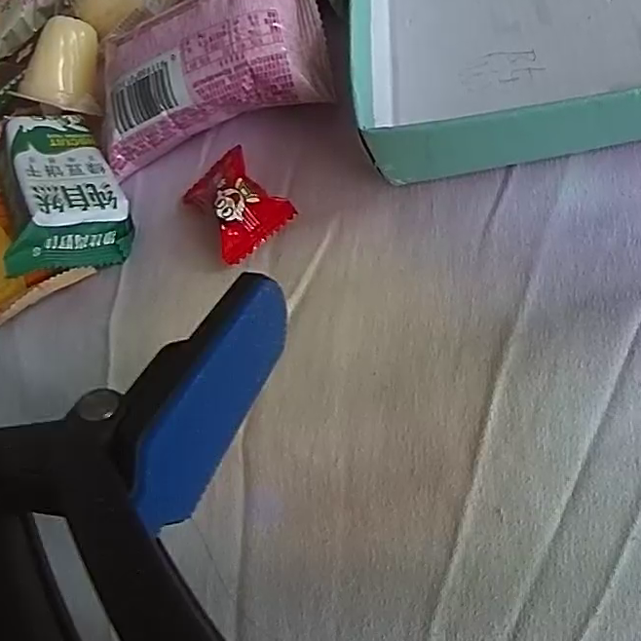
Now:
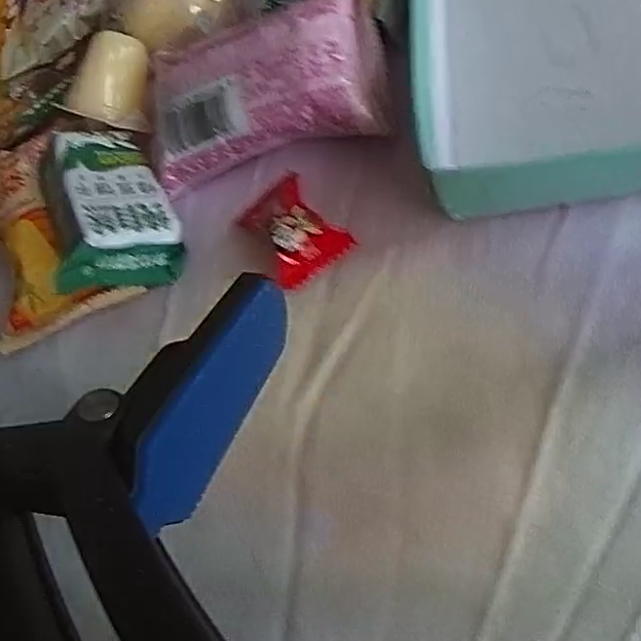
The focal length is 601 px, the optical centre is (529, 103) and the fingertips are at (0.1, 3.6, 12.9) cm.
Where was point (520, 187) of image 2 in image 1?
[462, 147]
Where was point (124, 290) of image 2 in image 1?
[74, 272]
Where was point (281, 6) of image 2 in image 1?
out of view
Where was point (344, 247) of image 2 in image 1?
[286, 217]
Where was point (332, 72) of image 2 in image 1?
[272, 41]
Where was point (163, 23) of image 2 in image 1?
[112, 7]
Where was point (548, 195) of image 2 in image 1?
[493, 156]
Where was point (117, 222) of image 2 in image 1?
[65, 202]
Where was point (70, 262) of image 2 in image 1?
[19, 243]
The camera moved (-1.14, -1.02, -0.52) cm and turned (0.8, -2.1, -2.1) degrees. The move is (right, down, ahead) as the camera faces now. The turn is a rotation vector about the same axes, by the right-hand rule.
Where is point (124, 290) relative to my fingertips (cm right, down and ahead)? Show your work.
Same point in image 1: (74, 272)
Lens distortion: too large to triangulate
Estimated depth ~ 16.7 cm
Right of the camera ~ -14.1 cm
Down from the camera ~ 6.5 cm
From the fingertips = (right, down, depth) - fingertips = (-14.1, 6.5, 16.7) - (0.1, 3.6, 12.9) = (-14.2, 2.9, 3.8) cm
Between the fingers? no
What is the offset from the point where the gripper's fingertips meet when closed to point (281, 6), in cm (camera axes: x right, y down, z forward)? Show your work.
Same point in image 1: out of view, so can't triangulate
Estimated depth ~ 21.9 cm
Right of the camera ~ -9.7 cm
Down from the camera ~ -3.8 cm
From the fingertips = (right, down, depth) - fingertips = (-9.7, -3.8, 21.9) - (0.1, 3.6, 12.9) = (-9.8, -7.4, 9.0) cm
Between the fingers? no
